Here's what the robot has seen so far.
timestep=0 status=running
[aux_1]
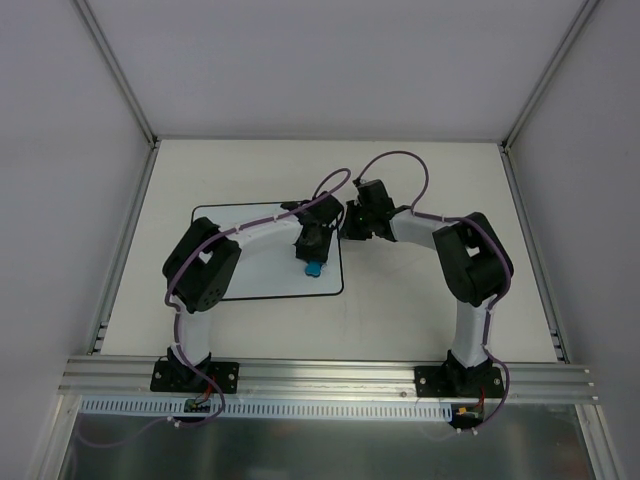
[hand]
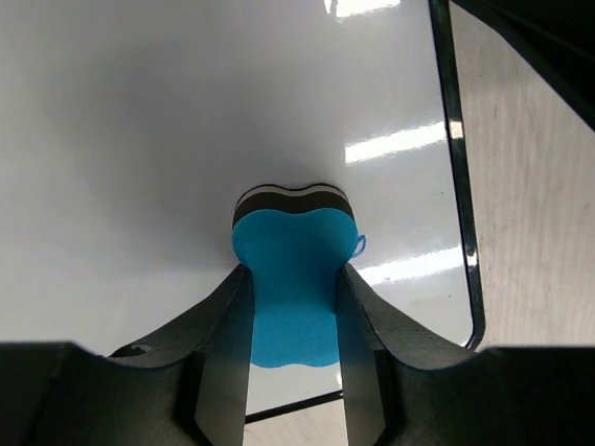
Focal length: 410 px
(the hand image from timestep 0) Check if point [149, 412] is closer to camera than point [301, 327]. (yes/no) yes
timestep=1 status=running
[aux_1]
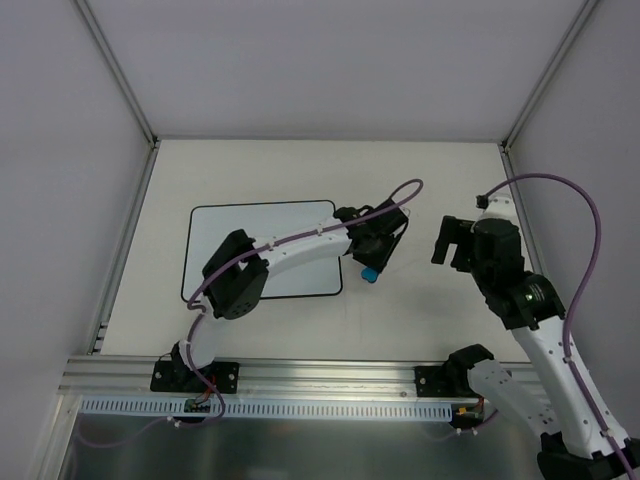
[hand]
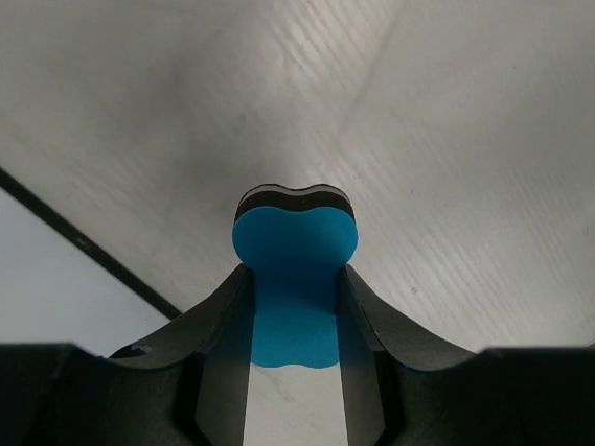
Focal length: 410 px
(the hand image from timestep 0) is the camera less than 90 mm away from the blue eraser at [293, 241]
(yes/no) no
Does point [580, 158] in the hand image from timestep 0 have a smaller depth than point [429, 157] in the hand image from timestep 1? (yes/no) yes
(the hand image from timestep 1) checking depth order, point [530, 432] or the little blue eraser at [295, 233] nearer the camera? point [530, 432]
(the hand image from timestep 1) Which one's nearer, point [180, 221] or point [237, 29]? point [237, 29]
